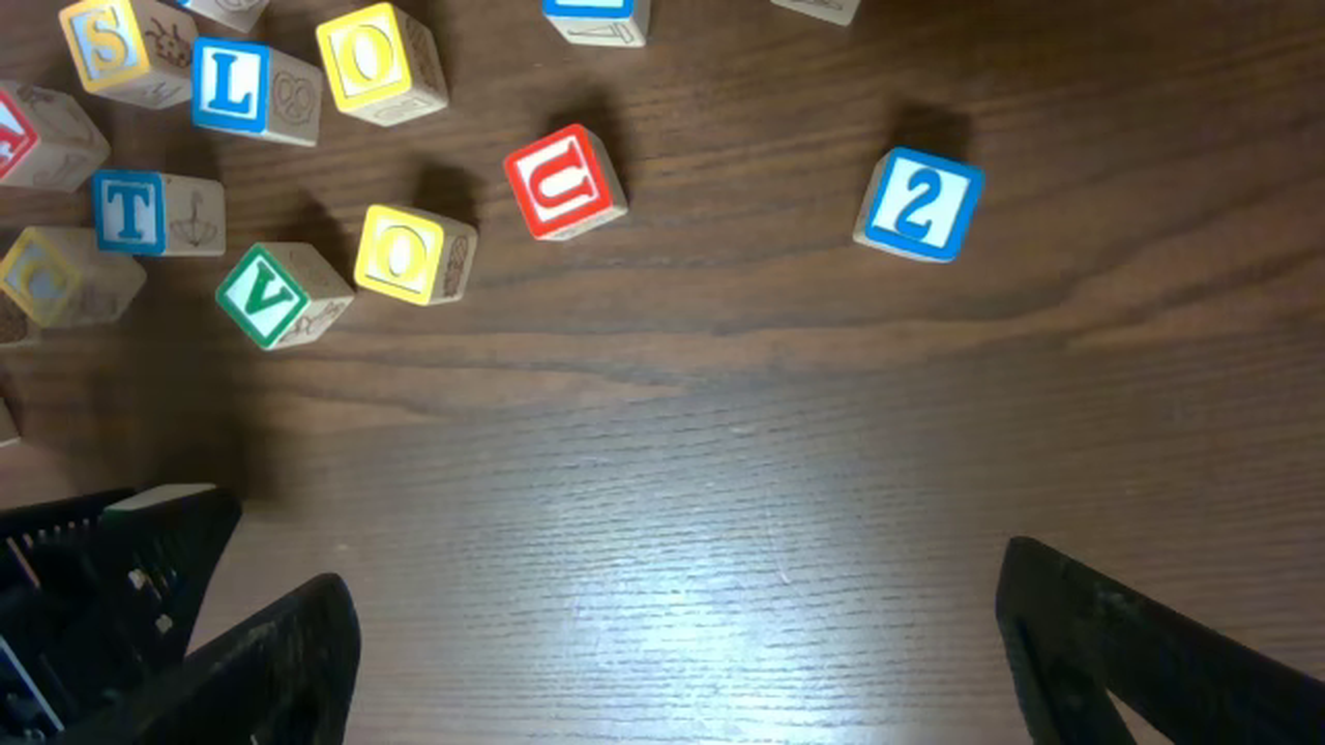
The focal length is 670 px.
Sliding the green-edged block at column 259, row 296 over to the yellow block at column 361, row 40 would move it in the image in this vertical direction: up.
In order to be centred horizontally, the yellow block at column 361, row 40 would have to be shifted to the right.
